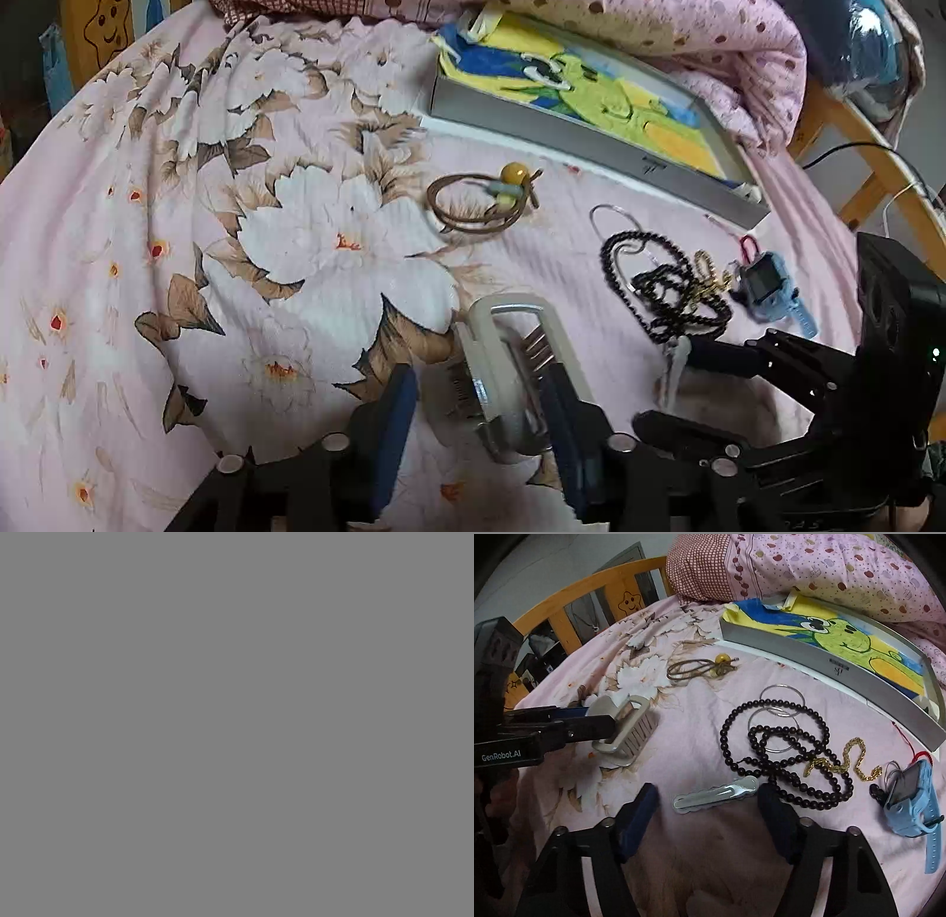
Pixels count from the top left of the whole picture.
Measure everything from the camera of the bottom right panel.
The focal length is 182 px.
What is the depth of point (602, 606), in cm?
133.2
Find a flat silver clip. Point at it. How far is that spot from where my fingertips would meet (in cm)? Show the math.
Where the fingertips would meet: at (708, 789), depth ≈ 12.9 cm
Flat silver clip: at (715, 795), depth ≈ 11.3 cm
Ahead = object depth - fingertip depth = 11.3 - 12.9 = -1.6 cm
Right of the fingertips ≈ 0.4 cm
Down from the fingertips ≈ -0.1 cm
Straight-line distance = sqrt(ahead^2 + right^2 + down^2) = sqrt((-1.6)^2 + 0.4^2 + (-0.1)^2) = 1.7 cm
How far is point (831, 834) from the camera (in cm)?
6.1
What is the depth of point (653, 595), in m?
1.10
